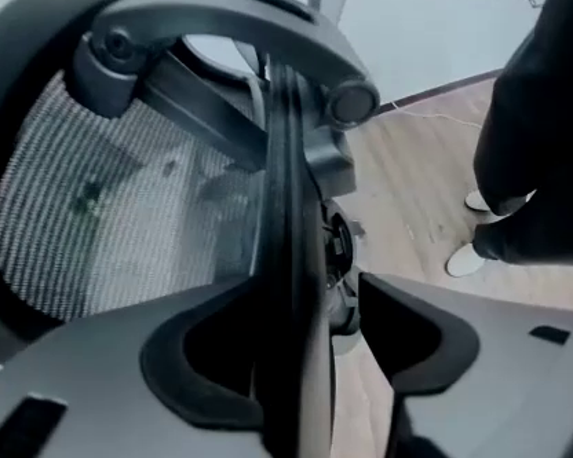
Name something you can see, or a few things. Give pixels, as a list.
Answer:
- mesh [108, 205]

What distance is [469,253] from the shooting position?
2.407 ft

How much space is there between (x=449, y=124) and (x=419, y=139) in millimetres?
249

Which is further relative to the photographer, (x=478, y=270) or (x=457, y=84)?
(x=457, y=84)

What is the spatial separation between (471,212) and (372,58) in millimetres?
1022

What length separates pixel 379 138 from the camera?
3.689 ft

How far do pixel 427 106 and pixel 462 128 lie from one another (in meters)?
0.285

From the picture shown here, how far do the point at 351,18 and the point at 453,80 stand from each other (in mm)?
905

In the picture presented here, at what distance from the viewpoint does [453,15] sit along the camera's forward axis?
557mm

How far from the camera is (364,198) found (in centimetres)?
106.5

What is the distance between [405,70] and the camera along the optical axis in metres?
0.910

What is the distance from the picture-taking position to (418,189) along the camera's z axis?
0.953 metres

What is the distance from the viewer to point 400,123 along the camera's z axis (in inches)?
42.91

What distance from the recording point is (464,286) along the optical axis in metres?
0.749

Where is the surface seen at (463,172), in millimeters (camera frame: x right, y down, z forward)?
(958, -268, 859)

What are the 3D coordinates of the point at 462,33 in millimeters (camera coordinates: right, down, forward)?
(1073, -1164, 638)

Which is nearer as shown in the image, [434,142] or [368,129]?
[434,142]
